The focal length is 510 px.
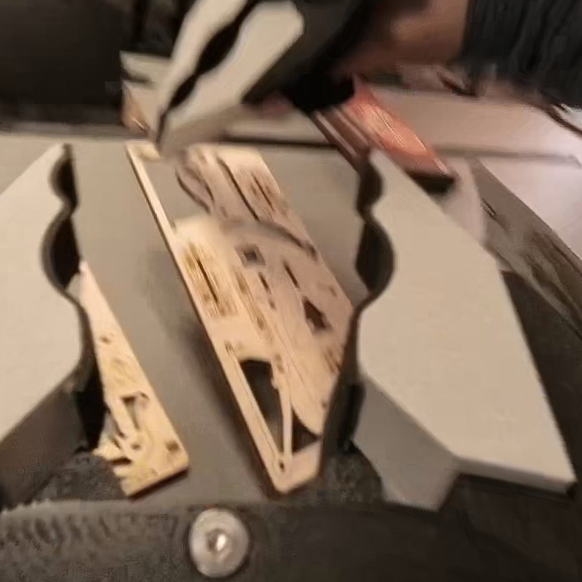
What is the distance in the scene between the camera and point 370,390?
0.248ft

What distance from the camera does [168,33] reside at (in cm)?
259.1

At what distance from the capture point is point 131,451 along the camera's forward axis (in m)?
0.188

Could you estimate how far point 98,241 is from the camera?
259mm

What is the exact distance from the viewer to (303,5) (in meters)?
0.183

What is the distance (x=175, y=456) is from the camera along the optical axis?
0.193m

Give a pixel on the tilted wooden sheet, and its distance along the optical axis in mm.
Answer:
(264, 306), 229 mm
